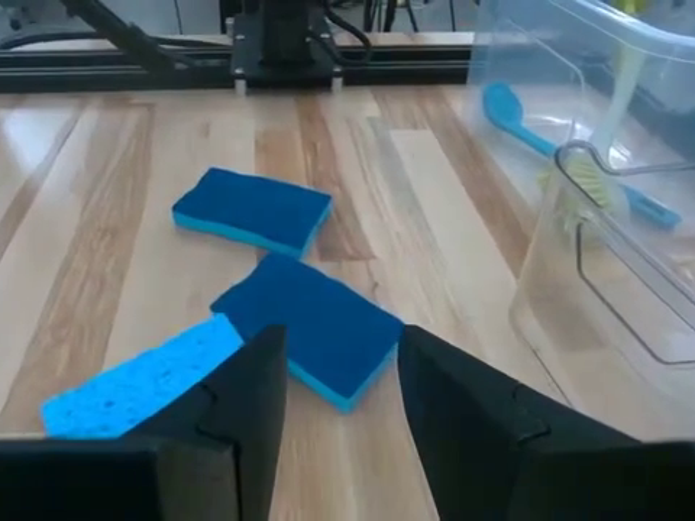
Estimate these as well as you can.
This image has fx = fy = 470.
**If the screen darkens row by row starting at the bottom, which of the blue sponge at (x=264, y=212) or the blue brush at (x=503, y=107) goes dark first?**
The blue sponge.

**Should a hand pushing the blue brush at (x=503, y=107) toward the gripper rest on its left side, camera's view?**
No.

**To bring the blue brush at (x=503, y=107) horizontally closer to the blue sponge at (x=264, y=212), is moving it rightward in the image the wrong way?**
Yes.

